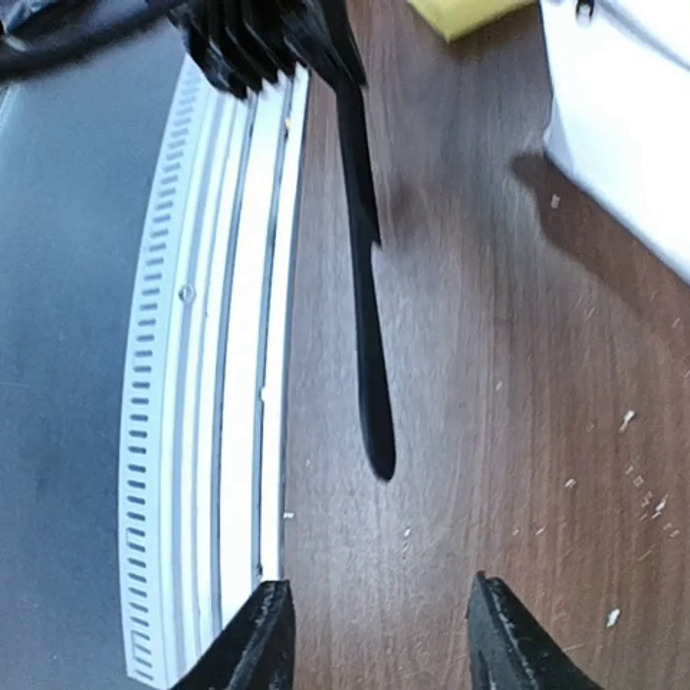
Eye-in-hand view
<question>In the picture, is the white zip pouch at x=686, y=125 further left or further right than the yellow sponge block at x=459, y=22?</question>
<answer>right</answer>
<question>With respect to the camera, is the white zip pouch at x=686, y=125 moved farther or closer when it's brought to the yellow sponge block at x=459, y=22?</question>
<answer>farther</answer>
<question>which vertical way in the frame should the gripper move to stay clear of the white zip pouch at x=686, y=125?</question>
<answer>down</answer>
